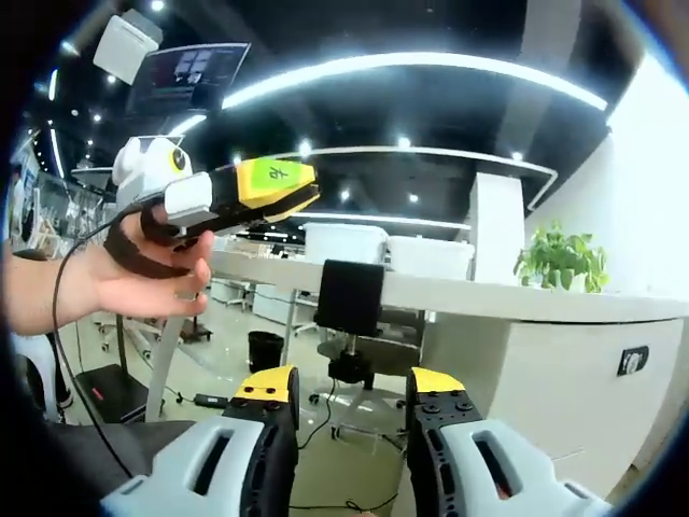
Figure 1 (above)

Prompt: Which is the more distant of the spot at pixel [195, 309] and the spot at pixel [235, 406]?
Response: The spot at pixel [195, 309].

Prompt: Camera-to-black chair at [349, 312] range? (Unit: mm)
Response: 166 millimeters.

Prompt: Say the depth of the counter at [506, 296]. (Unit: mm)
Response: 137 millimeters.

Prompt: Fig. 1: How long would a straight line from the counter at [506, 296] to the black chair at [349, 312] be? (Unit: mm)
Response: 119 millimeters.

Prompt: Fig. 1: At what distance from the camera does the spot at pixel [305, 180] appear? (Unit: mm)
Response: 138 millimeters.

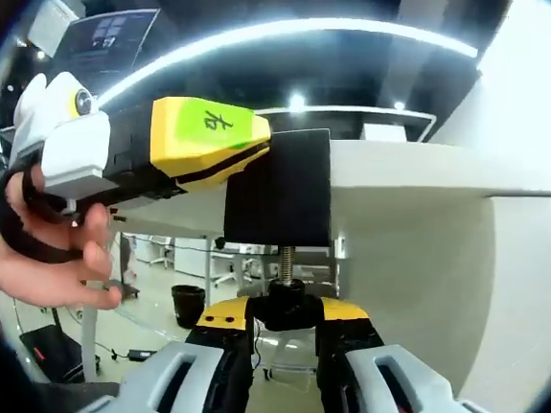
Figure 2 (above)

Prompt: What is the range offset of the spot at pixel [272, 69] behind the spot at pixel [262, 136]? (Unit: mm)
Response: 2202 millimeters.

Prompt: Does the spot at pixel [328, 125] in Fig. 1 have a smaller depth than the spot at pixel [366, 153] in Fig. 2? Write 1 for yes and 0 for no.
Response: 0

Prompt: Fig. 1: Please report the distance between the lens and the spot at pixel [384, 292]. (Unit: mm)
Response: 165 millimeters.

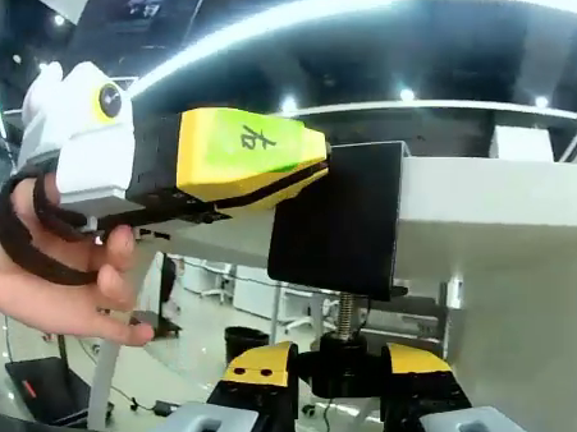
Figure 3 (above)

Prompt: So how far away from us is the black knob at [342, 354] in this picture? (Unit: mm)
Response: 92 millimeters.

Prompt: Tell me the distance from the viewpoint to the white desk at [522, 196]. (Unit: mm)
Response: 63 millimeters.

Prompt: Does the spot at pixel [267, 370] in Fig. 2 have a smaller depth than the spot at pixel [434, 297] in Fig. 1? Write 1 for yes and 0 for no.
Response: 0

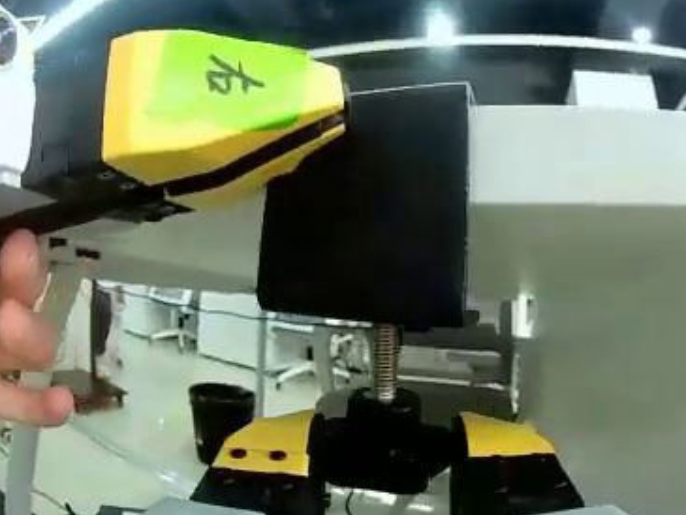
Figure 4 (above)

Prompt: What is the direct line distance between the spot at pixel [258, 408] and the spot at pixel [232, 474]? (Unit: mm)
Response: 1282 millimeters.

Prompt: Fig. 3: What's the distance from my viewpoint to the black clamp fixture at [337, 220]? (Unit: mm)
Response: 91 millimeters.

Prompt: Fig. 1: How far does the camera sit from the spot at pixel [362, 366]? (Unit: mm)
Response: 184 millimeters.

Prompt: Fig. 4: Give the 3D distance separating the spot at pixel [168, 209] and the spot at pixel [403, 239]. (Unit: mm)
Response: 60 millimeters.

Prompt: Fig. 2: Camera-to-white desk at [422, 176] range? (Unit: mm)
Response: 77 millimeters.

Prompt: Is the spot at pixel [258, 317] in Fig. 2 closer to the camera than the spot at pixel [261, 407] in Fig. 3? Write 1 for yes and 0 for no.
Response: 0

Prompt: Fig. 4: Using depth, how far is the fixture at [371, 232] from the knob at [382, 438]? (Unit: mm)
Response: 55 millimeters.

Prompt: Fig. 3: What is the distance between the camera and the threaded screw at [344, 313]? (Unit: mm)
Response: 97 millimeters.

